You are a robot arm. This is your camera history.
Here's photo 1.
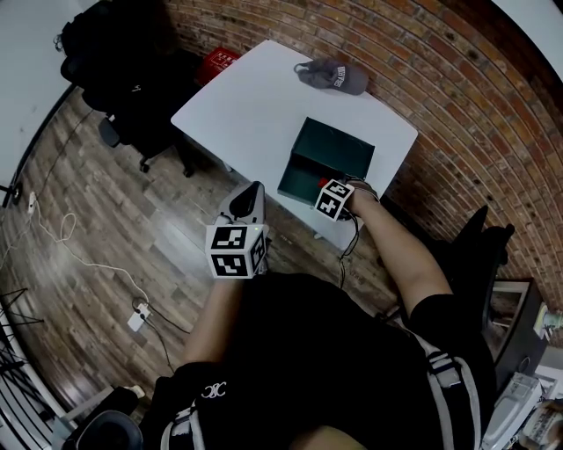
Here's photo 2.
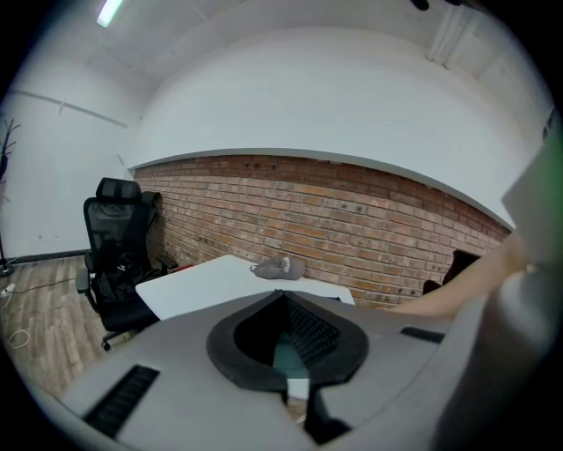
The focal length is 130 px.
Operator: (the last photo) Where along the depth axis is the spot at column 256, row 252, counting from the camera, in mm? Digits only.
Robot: 833
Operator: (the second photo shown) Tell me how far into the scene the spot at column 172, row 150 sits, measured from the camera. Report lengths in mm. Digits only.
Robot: 884
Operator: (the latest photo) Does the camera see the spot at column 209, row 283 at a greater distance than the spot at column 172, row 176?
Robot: no
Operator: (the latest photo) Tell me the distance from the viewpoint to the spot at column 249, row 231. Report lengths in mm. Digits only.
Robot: 843
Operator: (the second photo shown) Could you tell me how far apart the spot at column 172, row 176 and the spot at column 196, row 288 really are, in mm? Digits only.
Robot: 1228
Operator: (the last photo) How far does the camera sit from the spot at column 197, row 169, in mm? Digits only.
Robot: 969
